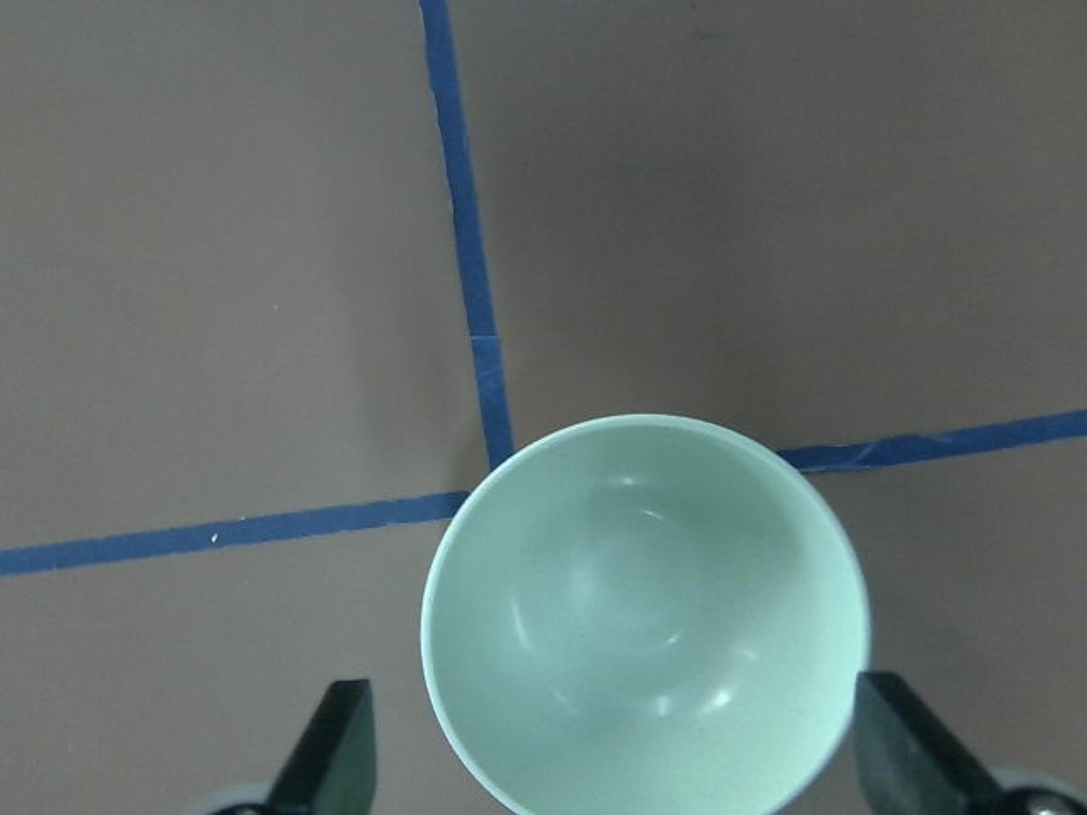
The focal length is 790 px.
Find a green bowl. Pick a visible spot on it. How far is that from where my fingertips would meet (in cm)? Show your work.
Where the fingertips would meet: pixel (609, 693), depth: about 16.0 cm
Green bowl: pixel (647, 603), depth: about 27.8 cm
Ahead = object depth - fingertip depth = 27.8 - 16.0 = 11.8 cm
Right of the fingertips: about 2.3 cm
Down from the fingertips: about 1.1 cm
Straight-line distance = sqrt(ahead^2 + right^2 + down^2) = sqrt(11.8^2 + 2.3^2 + 1.1^2) = 12.1 cm
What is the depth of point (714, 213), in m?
0.28
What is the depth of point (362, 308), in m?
0.28
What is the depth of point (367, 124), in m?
0.27
